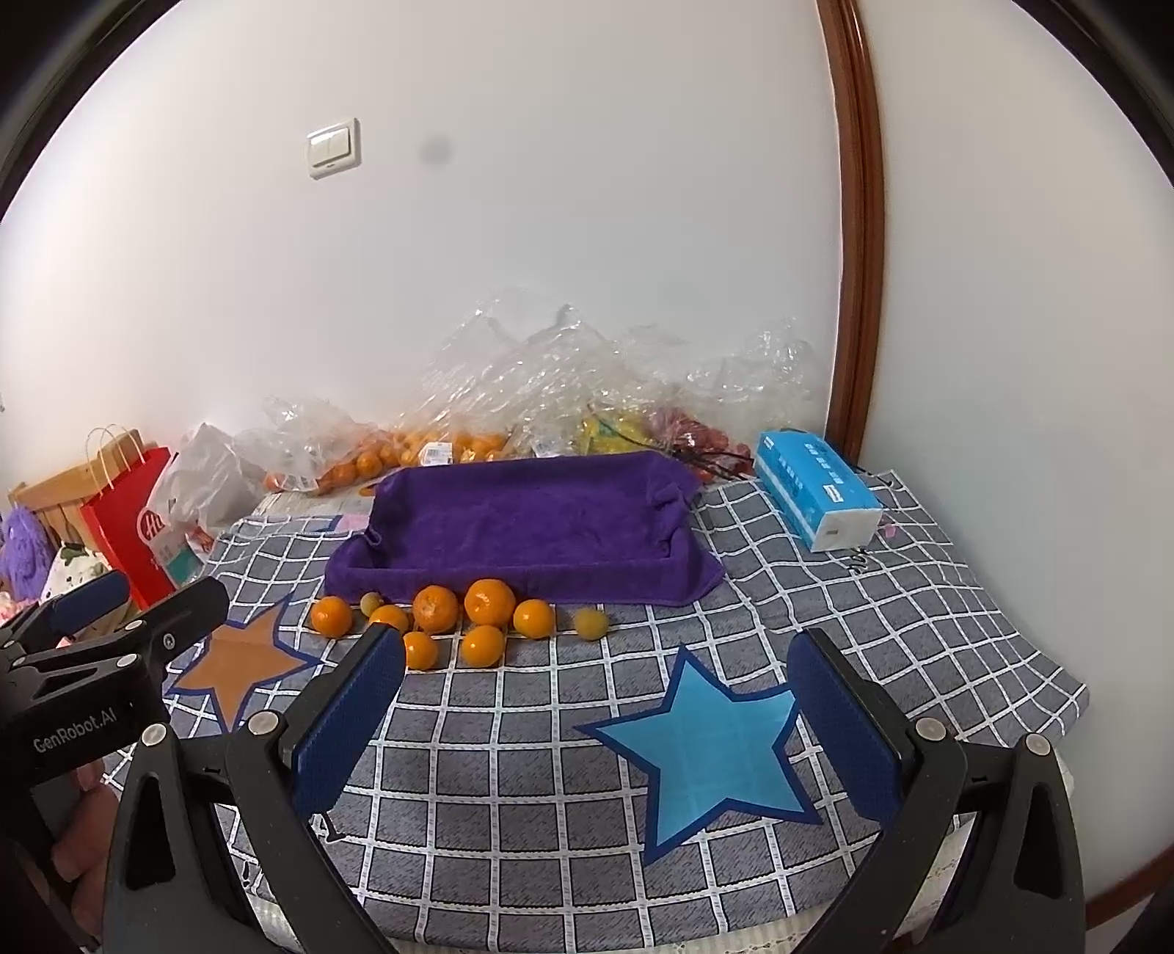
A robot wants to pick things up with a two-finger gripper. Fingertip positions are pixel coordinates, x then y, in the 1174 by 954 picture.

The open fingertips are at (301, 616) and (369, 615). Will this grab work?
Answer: Yes

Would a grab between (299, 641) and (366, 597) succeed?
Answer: No

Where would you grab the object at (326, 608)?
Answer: [[299, 622], [369, 615]]

